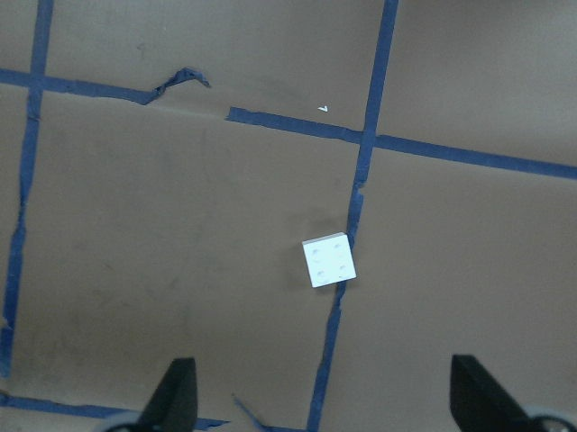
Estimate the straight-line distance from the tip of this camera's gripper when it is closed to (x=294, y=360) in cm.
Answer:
17.1

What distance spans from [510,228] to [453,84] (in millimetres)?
120

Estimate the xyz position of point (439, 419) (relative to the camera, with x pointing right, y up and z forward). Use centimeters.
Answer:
(12.0, -16.4, 33.6)

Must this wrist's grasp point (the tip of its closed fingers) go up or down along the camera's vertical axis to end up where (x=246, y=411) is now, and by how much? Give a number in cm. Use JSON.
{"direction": "down", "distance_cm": 9.4}

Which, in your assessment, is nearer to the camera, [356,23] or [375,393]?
[356,23]

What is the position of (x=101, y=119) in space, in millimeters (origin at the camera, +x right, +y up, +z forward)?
(-133, 69, 296)

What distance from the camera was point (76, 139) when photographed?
296mm

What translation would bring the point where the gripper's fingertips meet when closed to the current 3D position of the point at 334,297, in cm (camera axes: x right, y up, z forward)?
(2.2, -0.5, 16.0)

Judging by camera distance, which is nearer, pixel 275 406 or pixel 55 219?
pixel 55 219

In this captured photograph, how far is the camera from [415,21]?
30.5cm

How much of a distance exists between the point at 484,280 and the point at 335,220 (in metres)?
0.128

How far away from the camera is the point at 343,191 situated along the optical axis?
0.313 m

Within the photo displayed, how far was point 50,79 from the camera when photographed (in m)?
0.291

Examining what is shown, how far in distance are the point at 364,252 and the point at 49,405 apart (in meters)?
0.264

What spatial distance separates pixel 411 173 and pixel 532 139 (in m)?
0.097

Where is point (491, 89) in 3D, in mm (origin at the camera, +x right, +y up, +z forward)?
(151, 95, 314)

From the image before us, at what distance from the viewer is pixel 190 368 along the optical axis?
5.49 inches

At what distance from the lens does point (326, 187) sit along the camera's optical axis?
312 mm

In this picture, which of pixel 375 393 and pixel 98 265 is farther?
pixel 375 393

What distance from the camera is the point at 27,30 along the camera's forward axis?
28.7cm

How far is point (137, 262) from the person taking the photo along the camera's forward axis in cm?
30.7

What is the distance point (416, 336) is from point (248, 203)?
167 millimetres

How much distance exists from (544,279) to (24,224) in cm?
39.6

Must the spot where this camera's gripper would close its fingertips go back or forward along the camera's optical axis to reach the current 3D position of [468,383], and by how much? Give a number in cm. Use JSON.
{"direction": "back", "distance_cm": 3.0}

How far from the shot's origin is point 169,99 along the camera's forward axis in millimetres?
298
